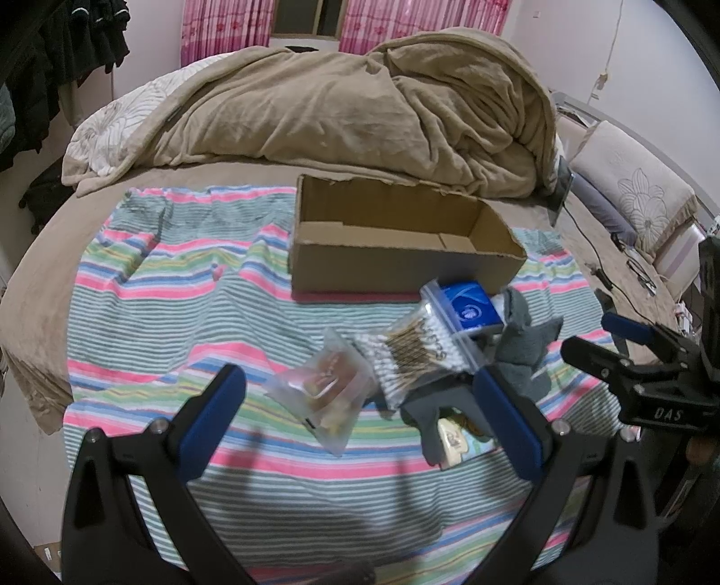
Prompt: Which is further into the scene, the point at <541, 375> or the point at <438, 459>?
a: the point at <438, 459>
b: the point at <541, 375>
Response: b

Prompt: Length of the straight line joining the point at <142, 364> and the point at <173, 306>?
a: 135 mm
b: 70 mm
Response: b

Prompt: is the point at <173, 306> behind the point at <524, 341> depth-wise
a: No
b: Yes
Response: b

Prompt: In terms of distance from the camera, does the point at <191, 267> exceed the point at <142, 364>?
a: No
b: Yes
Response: b

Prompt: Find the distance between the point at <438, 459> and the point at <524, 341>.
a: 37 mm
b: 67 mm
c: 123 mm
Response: c

